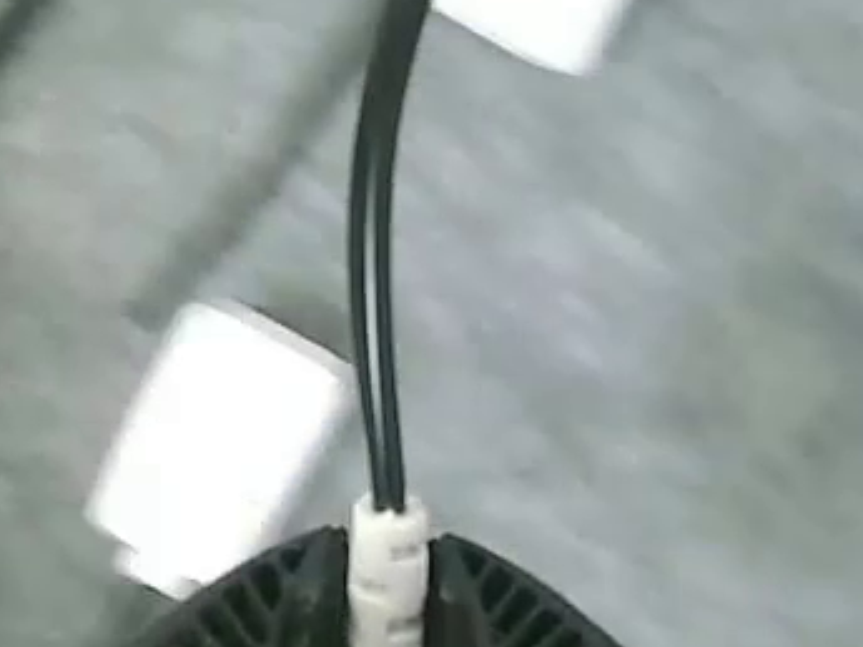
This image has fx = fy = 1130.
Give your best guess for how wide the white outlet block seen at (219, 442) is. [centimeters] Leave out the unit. 3.9
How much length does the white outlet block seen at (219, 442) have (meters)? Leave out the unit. 0.060
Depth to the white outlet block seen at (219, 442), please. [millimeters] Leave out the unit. 229
